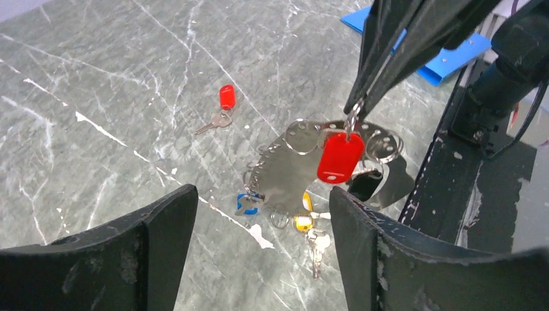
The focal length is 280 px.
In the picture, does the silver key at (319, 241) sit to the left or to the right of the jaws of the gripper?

right

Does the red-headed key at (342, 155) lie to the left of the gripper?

no

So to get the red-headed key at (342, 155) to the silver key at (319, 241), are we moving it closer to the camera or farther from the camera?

farther

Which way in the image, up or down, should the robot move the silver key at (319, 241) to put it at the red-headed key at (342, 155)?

up

